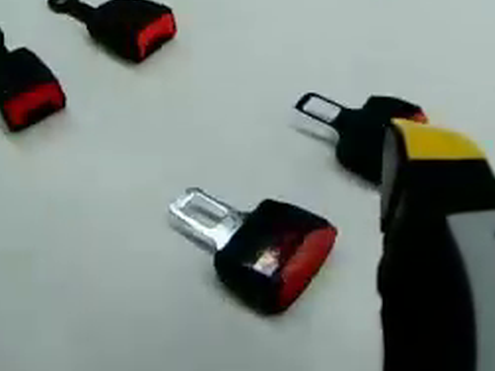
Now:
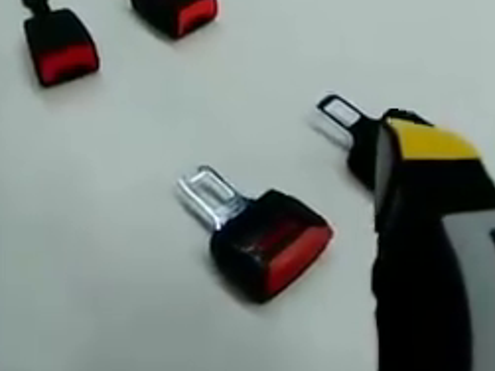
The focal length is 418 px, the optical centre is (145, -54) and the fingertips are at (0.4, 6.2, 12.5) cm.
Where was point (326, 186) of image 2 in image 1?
[318, 183]
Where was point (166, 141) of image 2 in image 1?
[147, 168]
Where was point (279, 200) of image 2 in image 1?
[275, 208]
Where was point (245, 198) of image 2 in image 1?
[240, 212]
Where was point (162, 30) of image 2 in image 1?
[123, 55]
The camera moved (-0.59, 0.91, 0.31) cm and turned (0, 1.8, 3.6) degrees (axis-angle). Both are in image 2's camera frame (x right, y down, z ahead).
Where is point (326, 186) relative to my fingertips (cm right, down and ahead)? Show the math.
Same point in image 1: (318, 183)
Lens distortion: too large to triangulate
Estimated depth ≈ 19.7 cm
Right of the camera ≈ 10.5 cm
Down from the camera ≈ 13.9 cm
Offset = (right, down, depth) - fingertips = (10.5, 13.9, 19.7) - (0.4, 6.2, 12.5) = (10.1, 7.7, 7.2) cm
Is that point where the fingertips would close? no
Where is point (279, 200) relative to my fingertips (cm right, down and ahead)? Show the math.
Same point in image 1: (275, 208)
Lens distortion: too large to triangulate
Estimated depth ≈ 16.9 cm
Right of the camera ≈ 6.5 cm
Down from the camera ≈ 12.4 cm
Offset = (right, down, depth) - fingertips = (6.5, 12.4, 16.9) - (0.4, 6.2, 12.5) = (6.1, 6.2, 4.4) cm
Is that point where the fingertips would close? no
